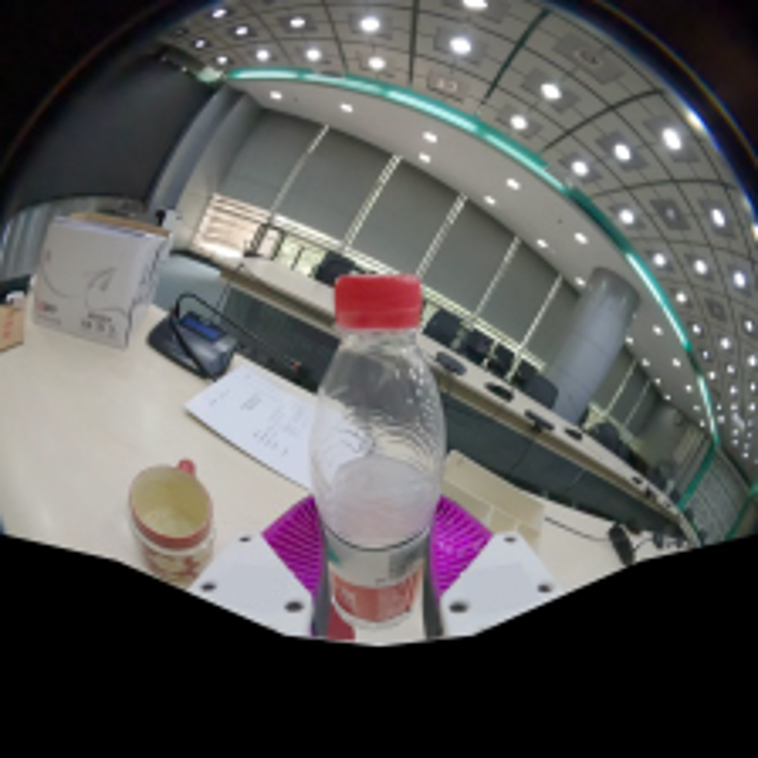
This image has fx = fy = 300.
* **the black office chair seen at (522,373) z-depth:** 5305 millimetres
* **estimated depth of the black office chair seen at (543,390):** 3036 millimetres
